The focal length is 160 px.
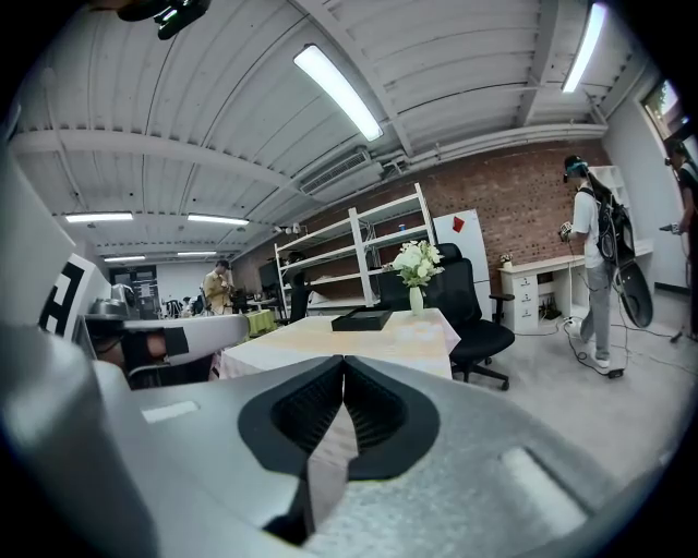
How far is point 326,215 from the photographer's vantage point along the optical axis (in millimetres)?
3358

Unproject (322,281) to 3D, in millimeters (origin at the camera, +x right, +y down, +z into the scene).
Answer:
(-396, 112, 2797)

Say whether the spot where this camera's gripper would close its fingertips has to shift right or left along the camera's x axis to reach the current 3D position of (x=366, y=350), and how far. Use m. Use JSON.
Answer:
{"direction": "right", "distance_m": 0.071}

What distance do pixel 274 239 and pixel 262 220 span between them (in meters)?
0.61

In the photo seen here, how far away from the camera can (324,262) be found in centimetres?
339.2

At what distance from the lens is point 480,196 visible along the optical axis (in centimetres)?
188.6

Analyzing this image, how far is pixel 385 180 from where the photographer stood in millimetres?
2504

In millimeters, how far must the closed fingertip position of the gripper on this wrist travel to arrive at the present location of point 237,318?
90

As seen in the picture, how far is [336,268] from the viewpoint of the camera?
129.83 inches

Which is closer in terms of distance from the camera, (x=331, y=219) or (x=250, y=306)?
(x=331, y=219)

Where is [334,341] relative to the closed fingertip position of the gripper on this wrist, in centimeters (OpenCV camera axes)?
(-3.3, 18.9, 46.6)

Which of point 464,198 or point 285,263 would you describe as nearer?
point 464,198

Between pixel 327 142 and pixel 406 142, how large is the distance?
1.09 meters

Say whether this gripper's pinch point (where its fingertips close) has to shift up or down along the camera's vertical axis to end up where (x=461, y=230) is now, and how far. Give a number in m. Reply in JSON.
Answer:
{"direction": "up", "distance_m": 0.569}

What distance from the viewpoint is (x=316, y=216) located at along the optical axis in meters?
3.52

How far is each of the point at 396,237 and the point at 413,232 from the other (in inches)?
9.10

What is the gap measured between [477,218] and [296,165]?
2.62 meters

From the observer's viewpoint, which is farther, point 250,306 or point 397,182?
point 250,306

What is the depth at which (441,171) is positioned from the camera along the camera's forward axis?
2.13 meters

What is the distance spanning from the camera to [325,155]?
1975mm

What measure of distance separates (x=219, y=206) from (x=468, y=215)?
4200mm

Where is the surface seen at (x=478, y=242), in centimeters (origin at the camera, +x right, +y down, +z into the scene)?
(150.4, -37.1, 154.8)

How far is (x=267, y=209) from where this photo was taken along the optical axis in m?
3.40

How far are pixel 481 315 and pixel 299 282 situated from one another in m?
1.68

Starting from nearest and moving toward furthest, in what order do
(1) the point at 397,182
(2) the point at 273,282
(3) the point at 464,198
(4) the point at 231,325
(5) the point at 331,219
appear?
(4) the point at 231,325
(3) the point at 464,198
(1) the point at 397,182
(5) the point at 331,219
(2) the point at 273,282

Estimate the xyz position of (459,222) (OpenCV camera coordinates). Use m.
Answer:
(1.322, -0.607, 1.632)

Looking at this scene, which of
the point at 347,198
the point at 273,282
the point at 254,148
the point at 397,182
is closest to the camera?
the point at 254,148
